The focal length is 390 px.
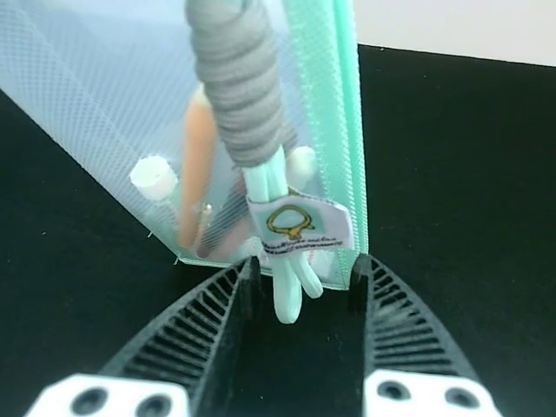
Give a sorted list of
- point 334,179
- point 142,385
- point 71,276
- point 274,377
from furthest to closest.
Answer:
point 71,276, point 274,377, point 334,179, point 142,385

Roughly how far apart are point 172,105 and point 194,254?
0.437 ft

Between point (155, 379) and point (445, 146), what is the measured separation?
271 mm

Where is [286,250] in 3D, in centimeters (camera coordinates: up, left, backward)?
(-1.2, 0.0, -11.2)

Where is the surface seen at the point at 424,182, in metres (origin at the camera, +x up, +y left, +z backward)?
(0.019, -0.097, -0.277)

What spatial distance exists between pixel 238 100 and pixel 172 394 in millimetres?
57

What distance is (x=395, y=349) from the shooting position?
8.8cm

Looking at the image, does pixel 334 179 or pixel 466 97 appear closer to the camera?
pixel 334 179

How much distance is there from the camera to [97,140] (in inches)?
5.57

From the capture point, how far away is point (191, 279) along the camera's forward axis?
0.826 feet

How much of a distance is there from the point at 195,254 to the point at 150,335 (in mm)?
142

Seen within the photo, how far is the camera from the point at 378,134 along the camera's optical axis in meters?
0.315

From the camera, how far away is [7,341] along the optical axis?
0.244 metres

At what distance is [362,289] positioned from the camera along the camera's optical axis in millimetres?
117

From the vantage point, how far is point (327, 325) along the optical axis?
0.726 ft

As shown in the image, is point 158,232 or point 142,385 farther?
point 158,232

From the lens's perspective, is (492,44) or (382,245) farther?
(492,44)

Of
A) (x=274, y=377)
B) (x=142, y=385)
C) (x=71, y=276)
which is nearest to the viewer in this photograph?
(x=142, y=385)

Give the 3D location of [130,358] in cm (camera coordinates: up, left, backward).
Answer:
(-3.3, 3.4, -8.6)

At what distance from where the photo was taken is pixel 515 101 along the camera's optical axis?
31.6cm

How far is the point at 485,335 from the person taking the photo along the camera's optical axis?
20.6cm

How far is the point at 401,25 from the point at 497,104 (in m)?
0.111

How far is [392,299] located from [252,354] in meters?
0.133
